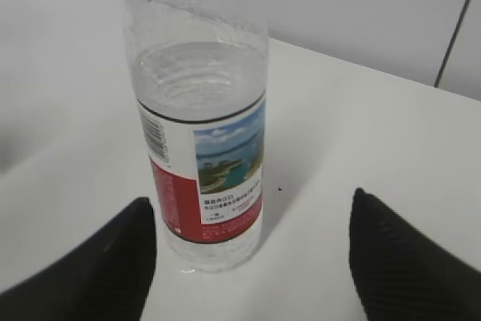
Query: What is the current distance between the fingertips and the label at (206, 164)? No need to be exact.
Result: 6 cm
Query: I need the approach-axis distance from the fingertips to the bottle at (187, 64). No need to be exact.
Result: 6 cm
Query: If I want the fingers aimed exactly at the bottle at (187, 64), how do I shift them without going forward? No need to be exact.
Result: left by 3 cm and up by 3 cm
